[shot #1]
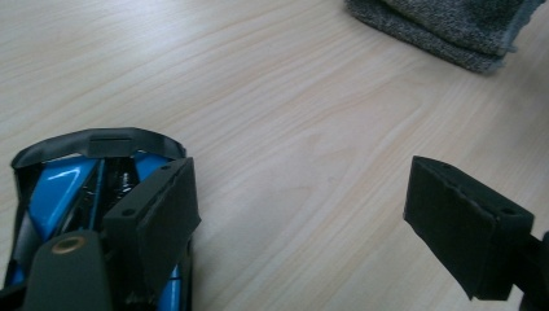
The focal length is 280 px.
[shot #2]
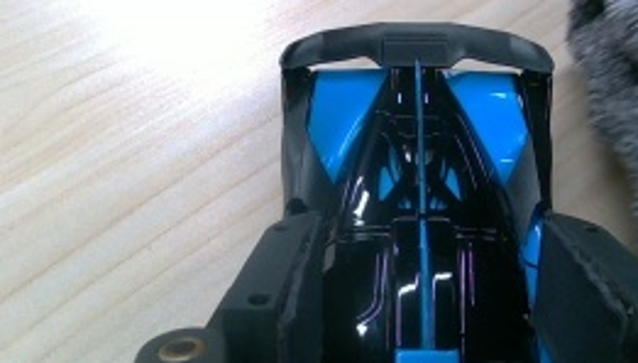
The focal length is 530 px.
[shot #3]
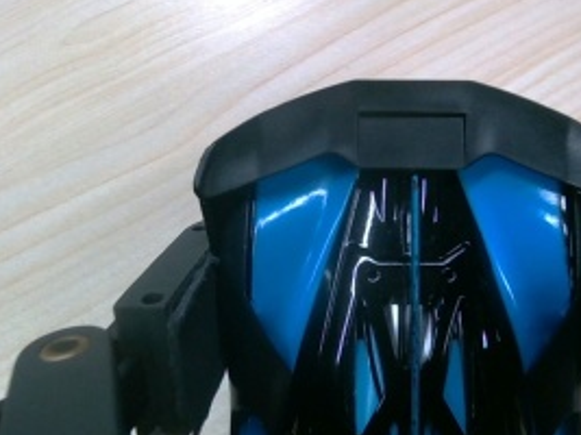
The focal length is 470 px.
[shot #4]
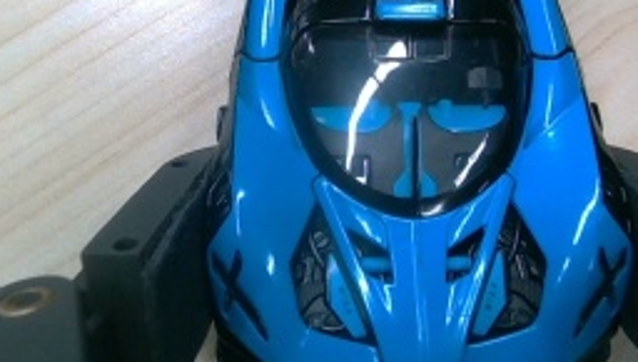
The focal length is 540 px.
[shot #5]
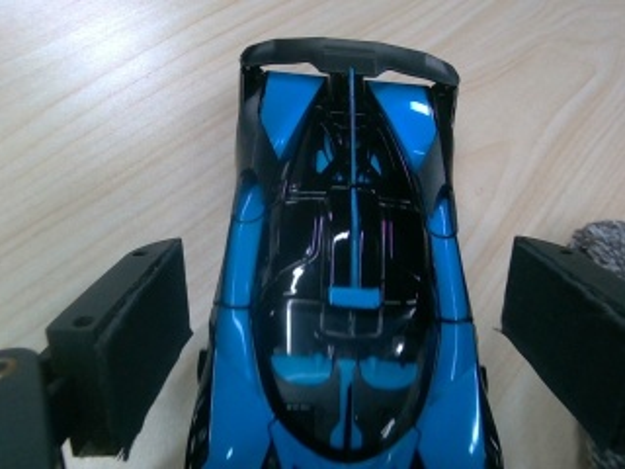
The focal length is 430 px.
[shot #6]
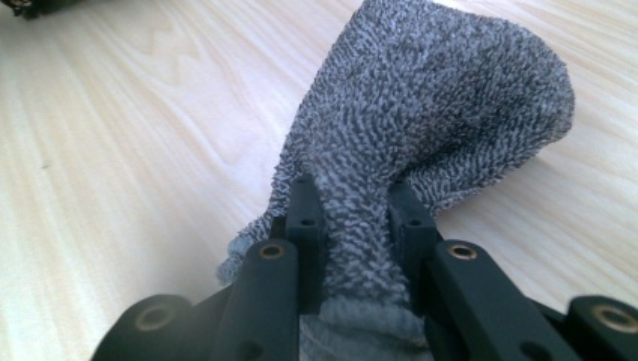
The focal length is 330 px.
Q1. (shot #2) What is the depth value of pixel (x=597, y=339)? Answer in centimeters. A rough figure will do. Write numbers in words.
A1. seven centimetres

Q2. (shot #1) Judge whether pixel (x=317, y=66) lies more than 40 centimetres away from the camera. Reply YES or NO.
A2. NO

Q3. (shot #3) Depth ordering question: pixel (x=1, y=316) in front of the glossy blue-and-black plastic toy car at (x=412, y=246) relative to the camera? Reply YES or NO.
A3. NO

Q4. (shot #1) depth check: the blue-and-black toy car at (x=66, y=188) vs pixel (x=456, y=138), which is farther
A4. pixel (x=456, y=138)

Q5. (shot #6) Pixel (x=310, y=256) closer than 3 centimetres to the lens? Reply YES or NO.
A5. NO

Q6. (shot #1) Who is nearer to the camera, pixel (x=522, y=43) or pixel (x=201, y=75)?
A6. pixel (x=201, y=75)

